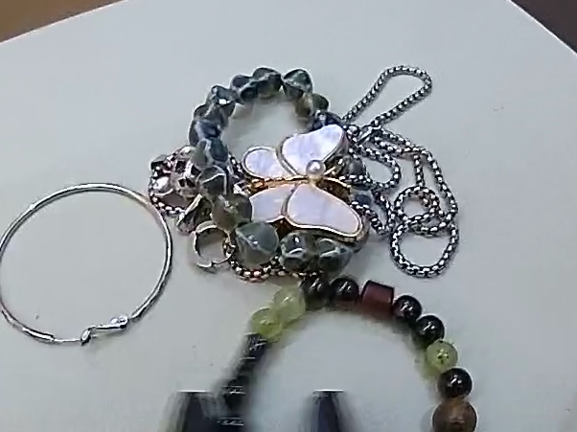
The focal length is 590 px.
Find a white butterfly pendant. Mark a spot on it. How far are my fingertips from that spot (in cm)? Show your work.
Where the fingertips would meet: pixel (254, 411), depth ≈ 13.1 cm
White butterfly pendant: pixel (296, 191), depth ≈ 14.8 cm
Ahead = object depth − fingertip depth = 14.8 − 13.1 = 1.7 cm
Right of the fingertips ≈ 1.1 cm
Down from the fingertips ≈ -5.2 cm
Total distance = √(ahead² + right² + down²) = √(1.7² + 1.1² + (-5.2)²) = 5.6 cm
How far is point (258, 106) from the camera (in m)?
0.18
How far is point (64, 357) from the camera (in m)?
0.13
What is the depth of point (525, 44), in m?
0.20
